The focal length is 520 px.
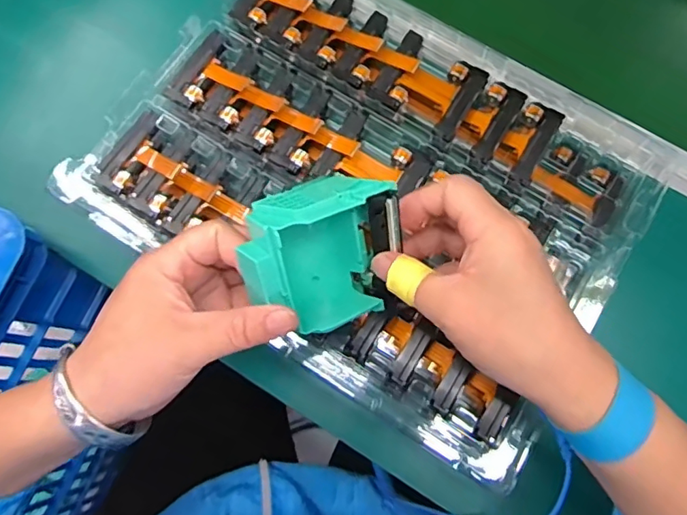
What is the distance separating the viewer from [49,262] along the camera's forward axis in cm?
42.1

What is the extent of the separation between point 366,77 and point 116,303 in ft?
0.799

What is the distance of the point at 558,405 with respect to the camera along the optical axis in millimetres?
228

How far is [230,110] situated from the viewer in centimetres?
40.0

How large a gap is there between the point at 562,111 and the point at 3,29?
20.57 inches

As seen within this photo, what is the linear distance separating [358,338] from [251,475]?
22.0 cm

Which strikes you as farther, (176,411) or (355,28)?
(176,411)

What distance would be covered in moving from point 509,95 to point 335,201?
208mm

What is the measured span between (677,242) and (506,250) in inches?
15.27

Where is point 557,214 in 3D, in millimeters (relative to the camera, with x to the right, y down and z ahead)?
(160, -32, 374)

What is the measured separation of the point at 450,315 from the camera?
243 mm

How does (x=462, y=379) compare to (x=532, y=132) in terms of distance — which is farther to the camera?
(x=532, y=132)

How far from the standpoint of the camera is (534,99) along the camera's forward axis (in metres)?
0.387

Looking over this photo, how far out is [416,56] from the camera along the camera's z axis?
0.401 meters

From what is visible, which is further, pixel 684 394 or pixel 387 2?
pixel 684 394

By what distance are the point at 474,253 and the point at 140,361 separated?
0.166m

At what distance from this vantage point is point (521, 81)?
15.28 inches

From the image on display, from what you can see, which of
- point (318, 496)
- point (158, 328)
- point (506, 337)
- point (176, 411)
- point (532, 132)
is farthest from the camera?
point (176, 411)

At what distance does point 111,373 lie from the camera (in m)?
0.259

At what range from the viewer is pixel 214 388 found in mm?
590

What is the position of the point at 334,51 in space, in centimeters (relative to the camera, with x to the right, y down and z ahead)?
(-0.7, -16.4, 40.4)

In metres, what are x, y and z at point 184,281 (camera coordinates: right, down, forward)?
(-0.082, 0.011, 0.279)

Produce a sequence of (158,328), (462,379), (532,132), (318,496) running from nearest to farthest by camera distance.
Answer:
(158,328) → (462,379) → (532,132) → (318,496)
